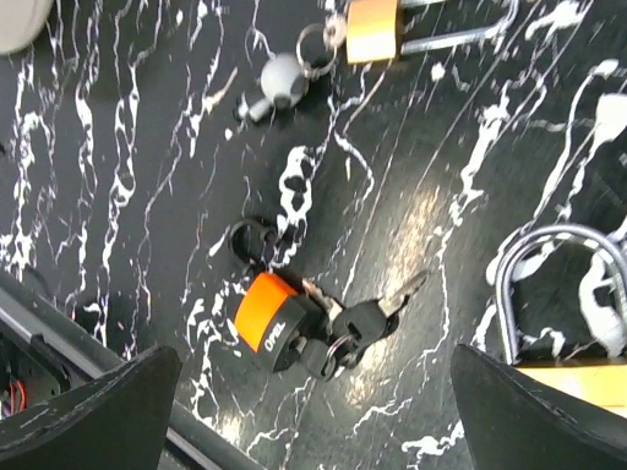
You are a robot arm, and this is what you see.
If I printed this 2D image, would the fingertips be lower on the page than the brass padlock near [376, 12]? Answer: yes
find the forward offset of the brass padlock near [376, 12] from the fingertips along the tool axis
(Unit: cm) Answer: 16.7 cm
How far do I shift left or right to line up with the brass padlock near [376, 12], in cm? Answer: right 3.0 cm
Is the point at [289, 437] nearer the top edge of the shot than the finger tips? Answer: no
